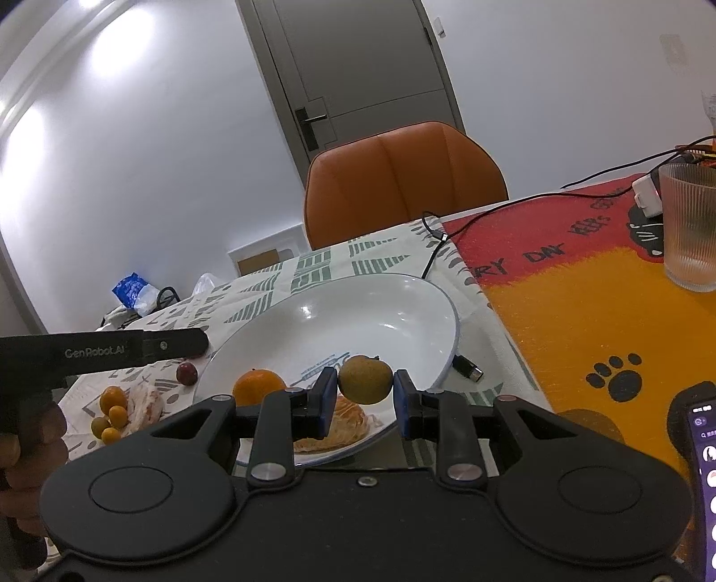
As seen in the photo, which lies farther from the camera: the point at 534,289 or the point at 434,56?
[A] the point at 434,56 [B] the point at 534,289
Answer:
A
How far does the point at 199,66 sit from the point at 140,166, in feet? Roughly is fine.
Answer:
2 feet
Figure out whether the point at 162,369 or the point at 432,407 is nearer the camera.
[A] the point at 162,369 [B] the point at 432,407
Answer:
B
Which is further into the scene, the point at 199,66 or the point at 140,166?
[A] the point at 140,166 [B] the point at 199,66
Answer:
A
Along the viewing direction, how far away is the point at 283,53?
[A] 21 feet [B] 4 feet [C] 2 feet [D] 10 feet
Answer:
B
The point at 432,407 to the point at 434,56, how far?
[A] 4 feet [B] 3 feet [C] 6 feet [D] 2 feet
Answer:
C
